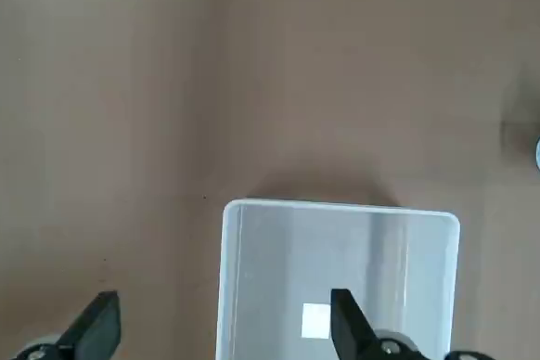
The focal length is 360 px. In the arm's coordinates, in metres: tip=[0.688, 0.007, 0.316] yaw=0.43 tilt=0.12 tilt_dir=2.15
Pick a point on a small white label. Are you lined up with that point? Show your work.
Small white label: pixel (315, 314)
Going straight down, the gripper lands at: (246, 209)
Gap right in the picture ≈ 0.088 m
Gap up in the picture ≈ -0.136 m
Picture right, in the arm's axes = (cos(yaw), sin(yaw)) = (cos(0.43), sin(0.43)) = (0.909, 0.417)
Picture up, in the arm's axes = (-sin(yaw), cos(yaw)) = (-0.417, 0.909)
Move = gap right × picture right + gap up × picture up = 0.088 × (0.909, 0.417) + (-0.136) × (-0.417, 0.909) = (0.137, -0.087) m
Target = tip + move = (0.688, 0.007) + (0.137, -0.087) = (0.825, -0.080) m
Distance to move = √(0.137² + (-0.087)²) = 0.162 m
Lined up (within 0.02 m)? 0.162 ≥ 0.02, so no
